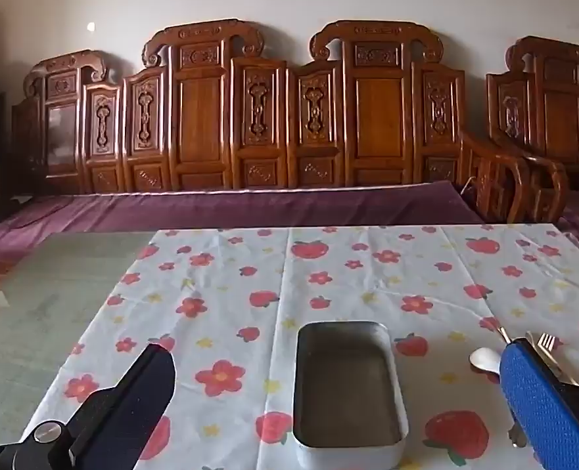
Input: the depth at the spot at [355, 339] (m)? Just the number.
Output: 0.54
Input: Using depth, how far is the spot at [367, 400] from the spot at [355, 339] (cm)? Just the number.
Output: 10
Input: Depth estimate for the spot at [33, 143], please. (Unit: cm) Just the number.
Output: 163
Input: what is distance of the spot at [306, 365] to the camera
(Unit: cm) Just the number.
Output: 53
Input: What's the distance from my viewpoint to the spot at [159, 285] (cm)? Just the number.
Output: 75
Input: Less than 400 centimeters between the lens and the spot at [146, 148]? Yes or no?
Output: yes
